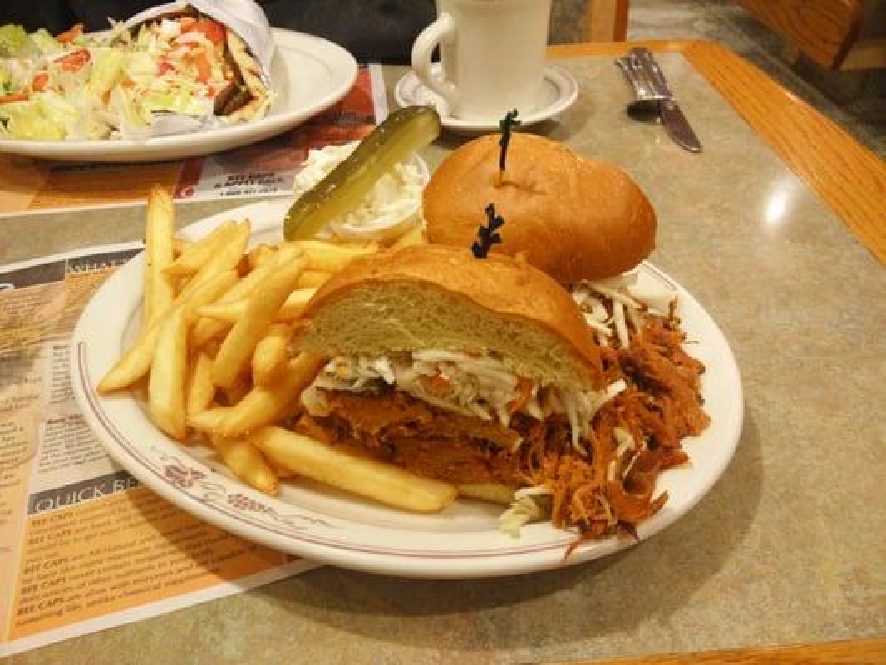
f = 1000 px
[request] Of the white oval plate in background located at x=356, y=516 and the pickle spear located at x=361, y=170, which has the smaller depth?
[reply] white oval plate in background
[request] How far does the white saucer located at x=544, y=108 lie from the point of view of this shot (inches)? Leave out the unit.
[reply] 29.7
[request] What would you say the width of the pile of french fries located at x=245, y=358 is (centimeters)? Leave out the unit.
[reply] 14.3
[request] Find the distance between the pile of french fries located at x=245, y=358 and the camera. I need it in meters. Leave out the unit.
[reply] 0.435
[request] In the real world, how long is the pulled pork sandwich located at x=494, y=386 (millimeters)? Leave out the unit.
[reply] 164
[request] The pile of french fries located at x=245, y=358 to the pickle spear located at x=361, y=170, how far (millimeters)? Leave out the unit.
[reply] 139
